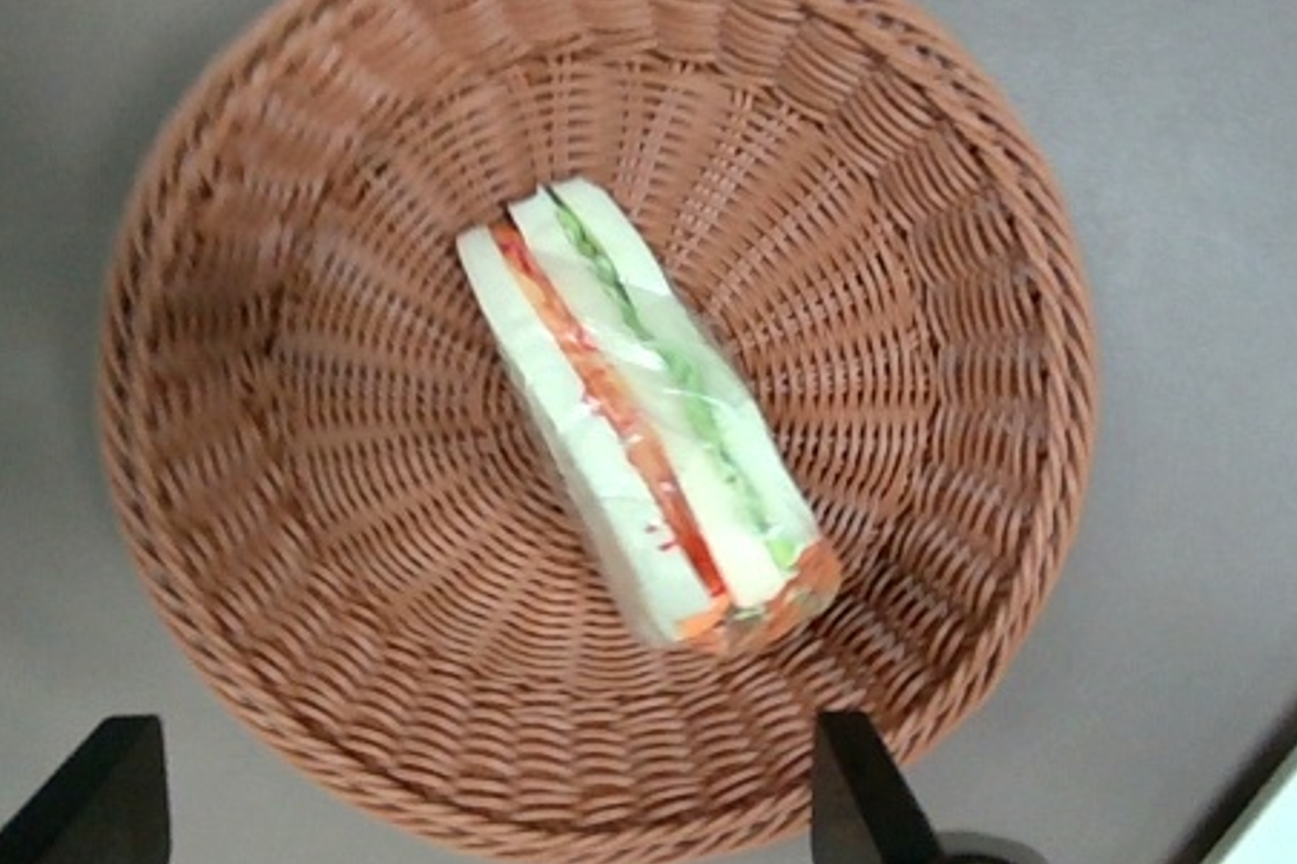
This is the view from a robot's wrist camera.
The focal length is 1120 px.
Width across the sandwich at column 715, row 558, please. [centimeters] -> roughly 5.3 cm
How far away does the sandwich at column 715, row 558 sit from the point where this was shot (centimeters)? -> I'd estimate 26.2 cm.
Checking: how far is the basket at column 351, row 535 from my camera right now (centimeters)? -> Roughly 37.8 cm.
